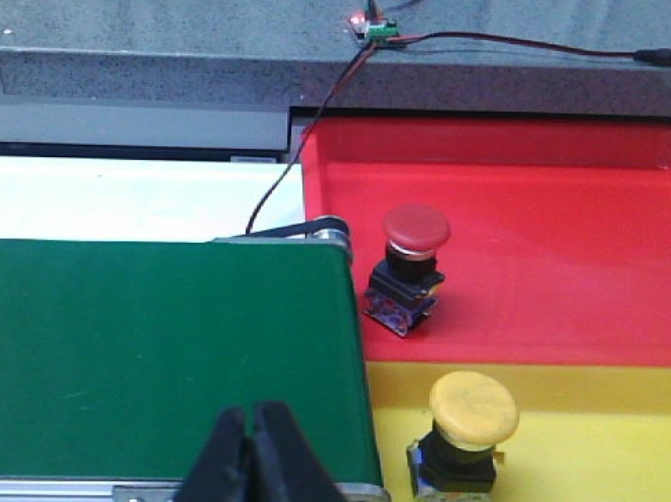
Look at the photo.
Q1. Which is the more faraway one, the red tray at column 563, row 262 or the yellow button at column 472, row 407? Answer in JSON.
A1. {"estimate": "red tray"}

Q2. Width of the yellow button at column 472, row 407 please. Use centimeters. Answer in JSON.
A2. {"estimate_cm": 3.6}

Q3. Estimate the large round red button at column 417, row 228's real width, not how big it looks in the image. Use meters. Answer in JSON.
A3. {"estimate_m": 0.036}

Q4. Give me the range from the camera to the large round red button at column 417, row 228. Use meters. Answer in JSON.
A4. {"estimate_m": 0.381}

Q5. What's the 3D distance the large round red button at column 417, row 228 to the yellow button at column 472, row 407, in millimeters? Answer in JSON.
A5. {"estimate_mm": 121}

